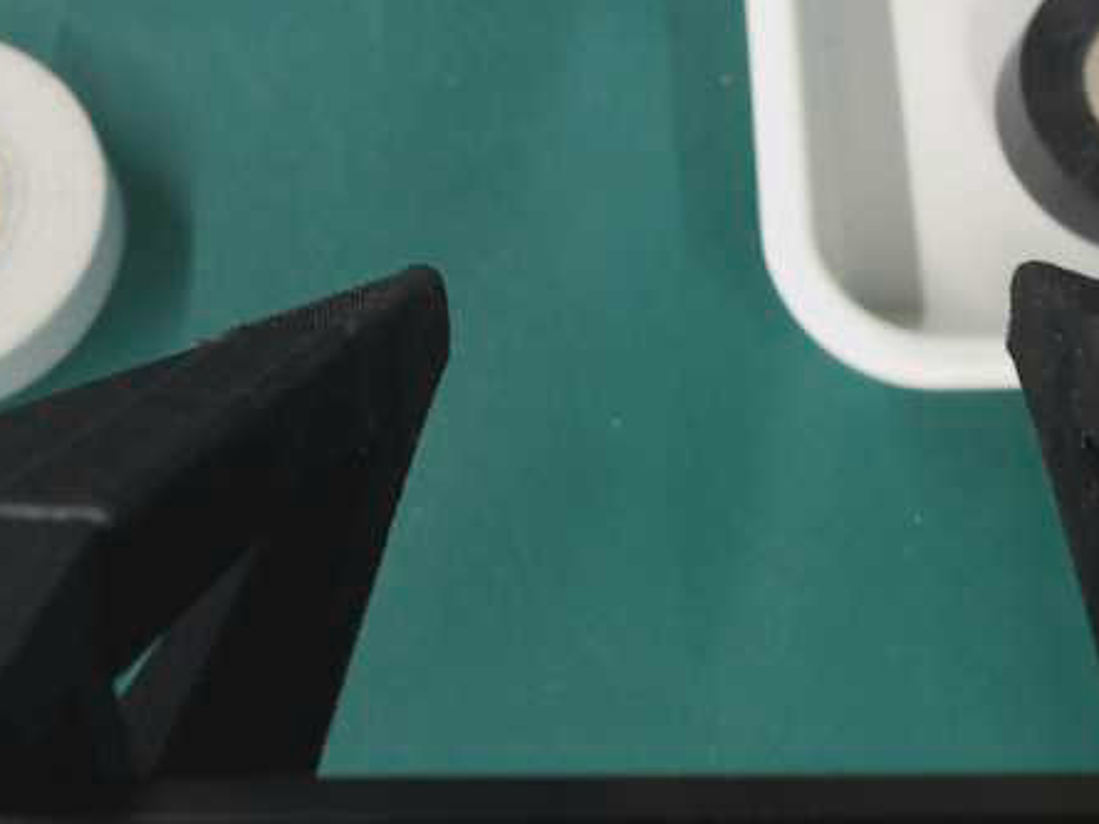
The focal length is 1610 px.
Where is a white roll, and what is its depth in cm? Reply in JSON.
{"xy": [35, 233], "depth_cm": 30.5}
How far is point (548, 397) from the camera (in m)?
0.329
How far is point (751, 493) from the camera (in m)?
0.328
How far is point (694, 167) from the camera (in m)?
0.353
